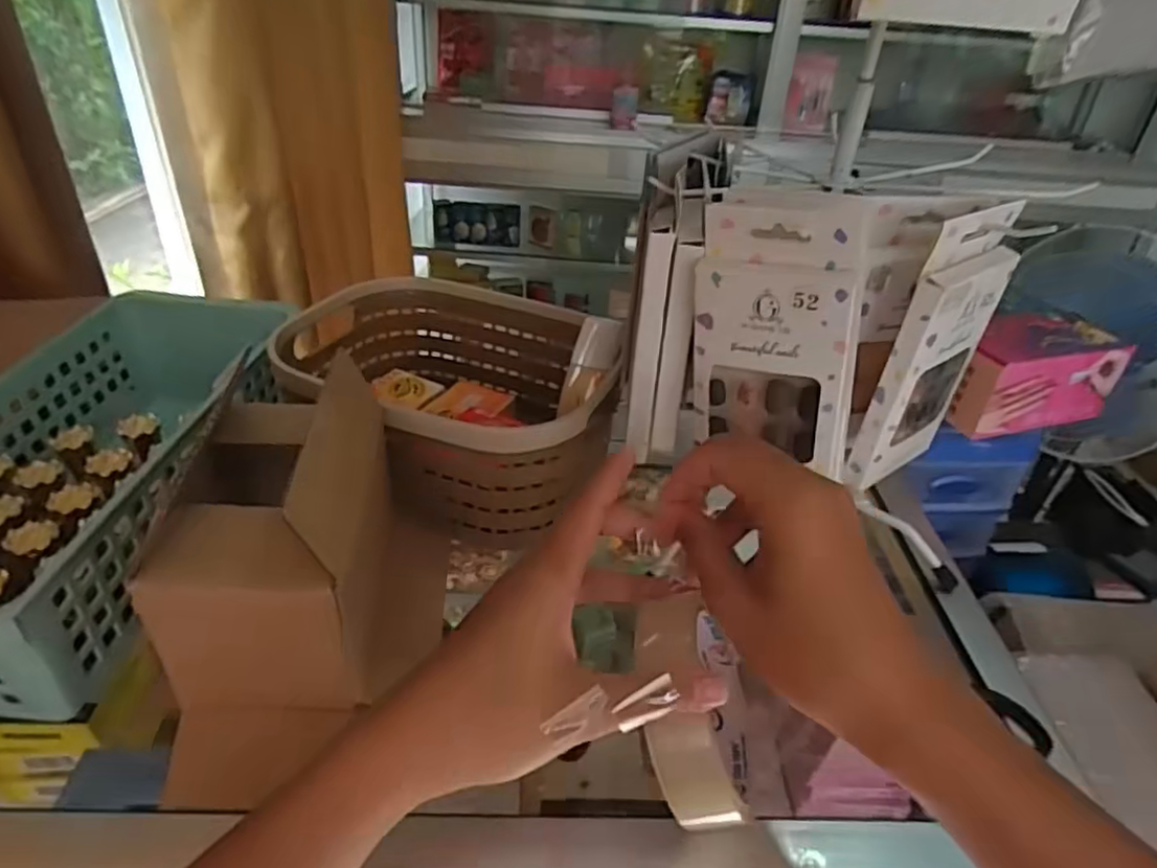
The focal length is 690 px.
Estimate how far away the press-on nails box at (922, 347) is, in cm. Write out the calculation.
Endpoints: (998, 207), (864, 491)
True size ≈ 15.4 cm
Size in pixels = √((998 − 864)² + (491 − 207)²) = 314 px
Distance from the camera = focal length × true size / size in pixels = 690 × 15.4 / 314 = 33.8 cm
